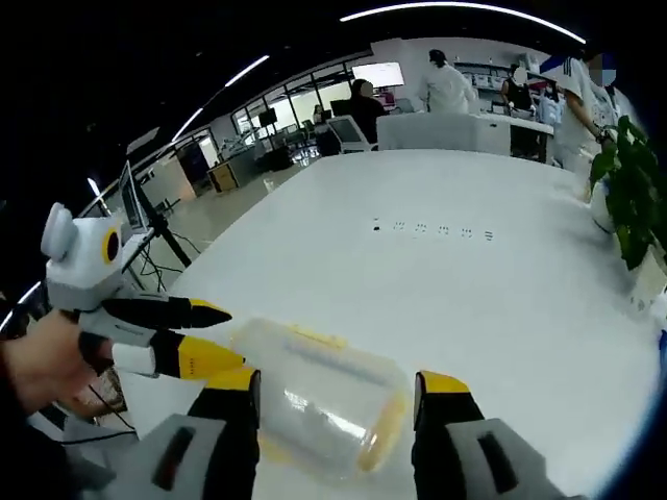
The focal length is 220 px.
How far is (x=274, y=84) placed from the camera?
14.165ft

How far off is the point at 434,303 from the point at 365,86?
234.0 cm

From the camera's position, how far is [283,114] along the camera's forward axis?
188.42 inches

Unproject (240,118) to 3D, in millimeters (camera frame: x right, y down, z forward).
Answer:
(-2877, -4492, 5065)

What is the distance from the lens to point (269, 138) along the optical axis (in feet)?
15.43

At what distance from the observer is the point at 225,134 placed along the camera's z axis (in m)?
5.14

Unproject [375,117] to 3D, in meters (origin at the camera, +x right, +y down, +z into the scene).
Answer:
(0.389, -1.446, 1.741)

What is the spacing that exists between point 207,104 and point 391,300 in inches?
262.75

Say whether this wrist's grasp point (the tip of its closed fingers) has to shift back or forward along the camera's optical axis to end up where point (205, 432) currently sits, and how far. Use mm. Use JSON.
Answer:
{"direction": "back", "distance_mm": 81}

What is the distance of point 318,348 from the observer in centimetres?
25.4

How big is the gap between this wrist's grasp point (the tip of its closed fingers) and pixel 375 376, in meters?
0.10

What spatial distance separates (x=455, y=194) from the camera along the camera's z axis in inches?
16.75

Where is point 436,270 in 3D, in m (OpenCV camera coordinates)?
(0.143, 0.005, 0.289)

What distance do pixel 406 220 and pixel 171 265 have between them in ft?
10.82

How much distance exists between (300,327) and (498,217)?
40.3cm

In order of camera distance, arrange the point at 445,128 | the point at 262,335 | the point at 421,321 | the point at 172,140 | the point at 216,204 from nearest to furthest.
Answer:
1. the point at 421,321
2. the point at 262,335
3. the point at 445,128
4. the point at 216,204
5. the point at 172,140

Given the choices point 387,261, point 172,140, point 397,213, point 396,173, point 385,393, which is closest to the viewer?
point 385,393

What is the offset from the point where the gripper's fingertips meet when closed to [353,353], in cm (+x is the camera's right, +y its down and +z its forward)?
(1.0, 4.4, 10.9)

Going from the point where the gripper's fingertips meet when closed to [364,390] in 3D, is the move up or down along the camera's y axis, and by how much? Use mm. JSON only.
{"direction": "down", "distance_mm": 72}

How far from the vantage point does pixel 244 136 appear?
178.72 inches

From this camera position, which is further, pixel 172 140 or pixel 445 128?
pixel 172 140

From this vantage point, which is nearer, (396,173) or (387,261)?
(387,261)

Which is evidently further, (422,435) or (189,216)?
(189,216)

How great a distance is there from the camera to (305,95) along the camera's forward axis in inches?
175.93

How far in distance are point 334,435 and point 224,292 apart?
0.34 metres

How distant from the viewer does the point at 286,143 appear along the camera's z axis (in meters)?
4.83

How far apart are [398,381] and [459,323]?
9.7cm
